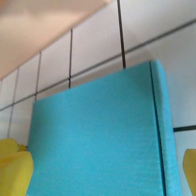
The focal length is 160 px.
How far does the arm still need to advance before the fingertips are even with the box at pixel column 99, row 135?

about 58 millimetres

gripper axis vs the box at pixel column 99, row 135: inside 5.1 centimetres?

yes

